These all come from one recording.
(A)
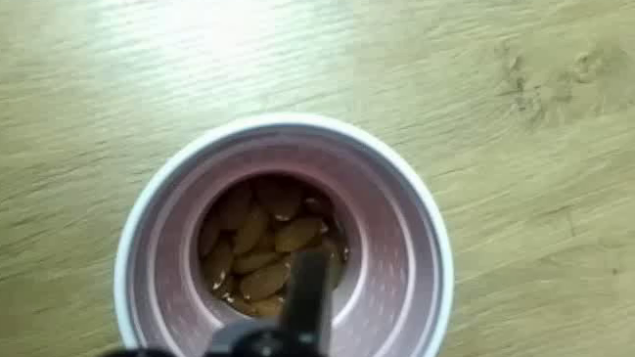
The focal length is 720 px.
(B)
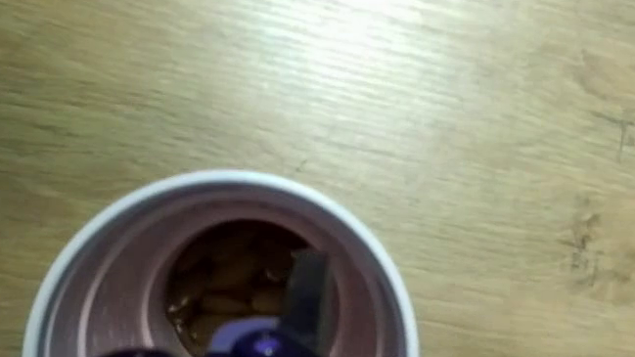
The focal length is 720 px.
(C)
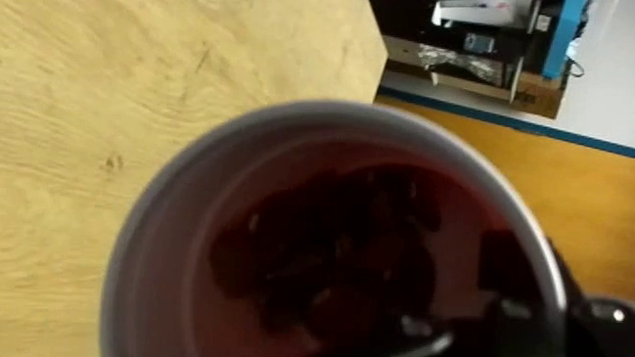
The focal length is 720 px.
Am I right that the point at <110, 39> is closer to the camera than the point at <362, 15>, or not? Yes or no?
Yes.

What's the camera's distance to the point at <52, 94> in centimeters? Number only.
36.0

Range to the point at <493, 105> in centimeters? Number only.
388.5

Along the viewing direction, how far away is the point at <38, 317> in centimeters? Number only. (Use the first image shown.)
30.8

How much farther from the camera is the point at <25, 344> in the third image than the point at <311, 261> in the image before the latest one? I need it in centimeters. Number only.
24.1

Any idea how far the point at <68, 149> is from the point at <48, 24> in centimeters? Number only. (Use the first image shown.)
5.2

